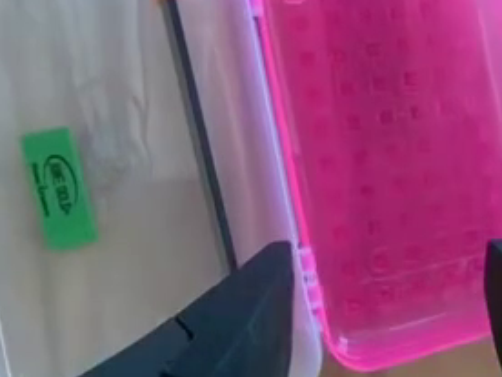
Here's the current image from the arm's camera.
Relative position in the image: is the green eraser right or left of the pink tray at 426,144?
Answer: left
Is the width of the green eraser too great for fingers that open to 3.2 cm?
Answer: no
